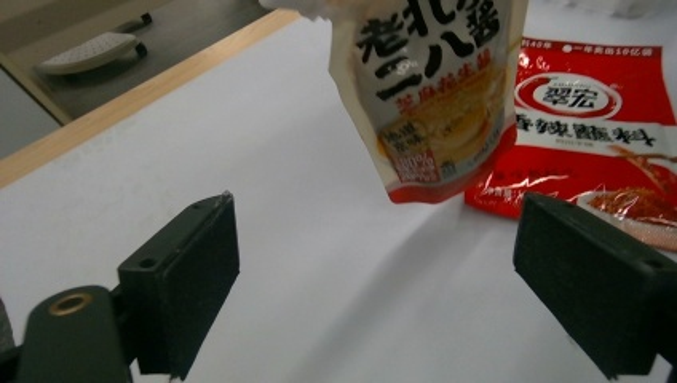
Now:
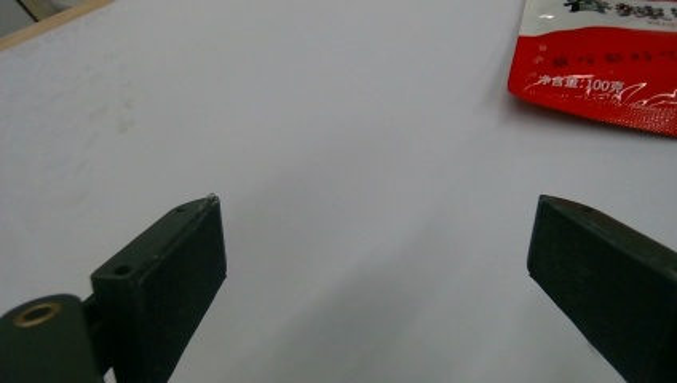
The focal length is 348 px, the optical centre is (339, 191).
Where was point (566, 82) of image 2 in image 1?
[504, 192]
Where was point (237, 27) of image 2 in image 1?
[250, 138]
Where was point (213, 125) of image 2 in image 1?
[245, 230]
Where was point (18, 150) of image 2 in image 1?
[84, 260]
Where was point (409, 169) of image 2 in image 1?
[400, 263]
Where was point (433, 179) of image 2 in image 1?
[418, 270]
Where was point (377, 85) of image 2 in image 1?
[369, 191]
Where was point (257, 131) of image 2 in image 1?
[281, 235]
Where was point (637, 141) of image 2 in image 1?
hidden
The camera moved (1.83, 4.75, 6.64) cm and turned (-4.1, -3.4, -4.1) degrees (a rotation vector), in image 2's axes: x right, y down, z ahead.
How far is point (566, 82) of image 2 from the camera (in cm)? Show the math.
In image 1: (504, 192)
Lens distortion: small
Without the rotation = (504, 192) rotated by (4.1, 3.4, 4.1) degrees = (531, 180)
Shift in y = 180 - 82 = 98 px
Pixels from centre = 180 - 191 = -11 px
Depth = (focal length * move down - pixels from centre * move ahead) / shift = (348 * 4.75 - (-11) * 6.64) / 98 = (1653 - (-73.04)) / 98 = 1726.04 / 98 = 17.6 cm
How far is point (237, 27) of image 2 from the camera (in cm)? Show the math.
In image 1: (250, 138)
Lens distortion: small
Without the rotation = (250, 138) rotated by (4.1, 3.4, 4.1) degrees = (275, 108)
Shift in y = 108 - 27 = 81 px
Pixels from centre = 108 - 191 = -83 px
Depth = (focal length * move down - pixels from centre * move ahead) / shift = (348 * 4.75 - (-83) * 6.64) / 81 = (1653 - (-551.12)) / 81 = 2204.12 / 81 = 27.2 cm
